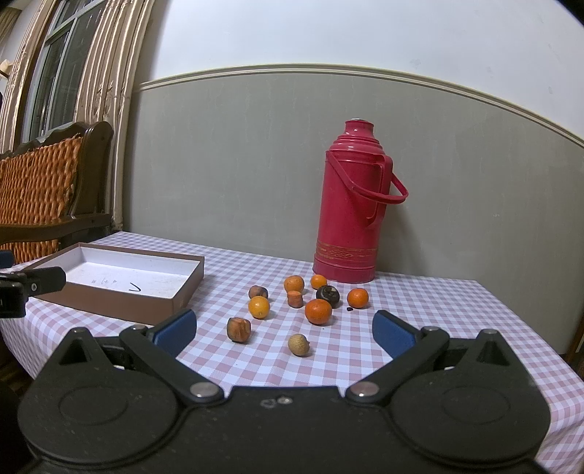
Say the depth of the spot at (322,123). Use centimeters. Approximately 68.1 centimeters.
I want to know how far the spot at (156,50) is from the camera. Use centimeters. Approximately 76.3 centimeters.
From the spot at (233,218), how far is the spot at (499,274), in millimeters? Approximately 839 millimeters.
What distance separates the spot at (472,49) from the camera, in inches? Approximately 20.8 inches.
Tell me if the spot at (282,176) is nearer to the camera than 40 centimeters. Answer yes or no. No.
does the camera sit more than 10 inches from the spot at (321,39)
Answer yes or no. Yes.
